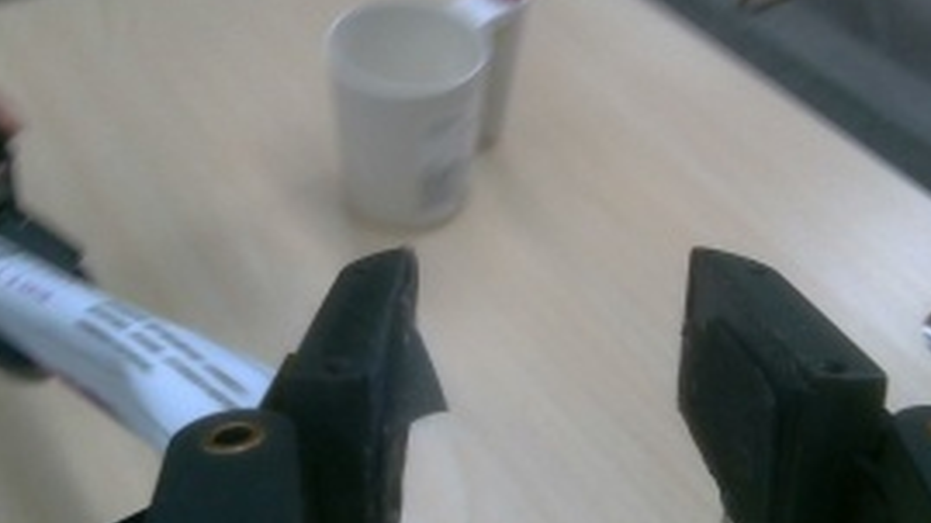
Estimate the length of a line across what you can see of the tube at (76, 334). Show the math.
Real size ≈ 2.6 cm
Endpoints: (56, 376), (99, 289)
Size in the image = √((99 − 56)² + (376 − 289)²) = 97 px
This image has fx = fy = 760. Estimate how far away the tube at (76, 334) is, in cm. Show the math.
Distance = focal length × real size ÷ size in the image = 760 × 2.6 ÷ 97 = 20.4 cm
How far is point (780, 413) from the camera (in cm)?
7.2
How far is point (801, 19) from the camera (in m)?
1.583
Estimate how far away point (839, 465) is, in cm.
7.1
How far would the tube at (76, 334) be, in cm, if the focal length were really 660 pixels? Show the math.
Distance = focal length × real size ÷ size in the image = 660 × 2.6 ÷ 97 = 17.7 cm
